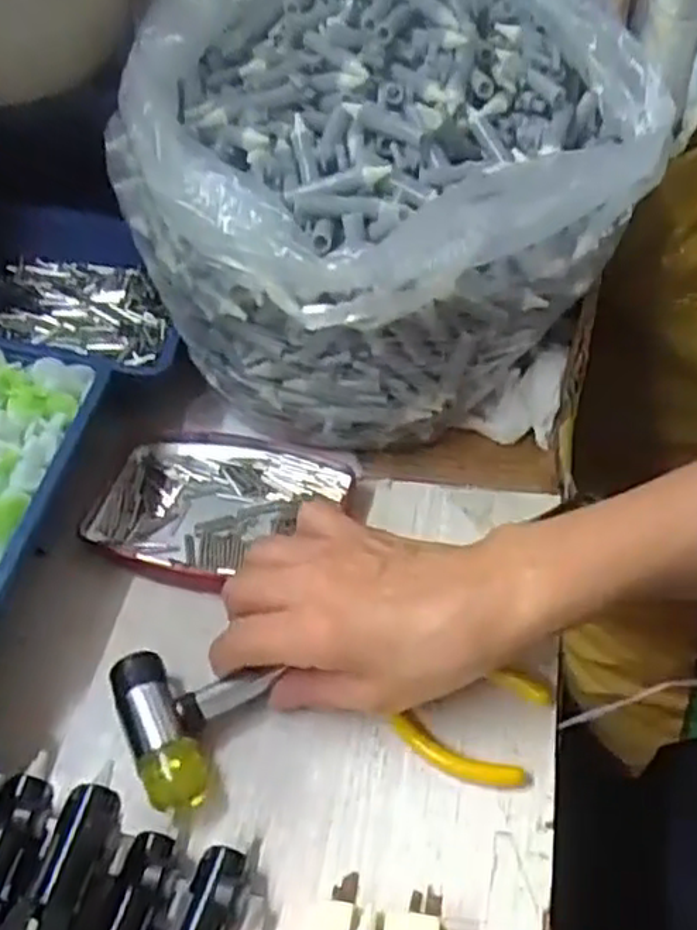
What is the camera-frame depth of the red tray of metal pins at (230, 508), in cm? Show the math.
Opposite edges: (81, 537), (357, 473)
True size parallel to the image plane ≈ 14.0 cm
Size in the image = sqrt((357 - 81)^2 + (537 - 473)^2) = 283 px
Focal length ≈ 880 px
Depth = focal length * true size / size in the image = 880 * 14.0 / 283 = 43.5 cm
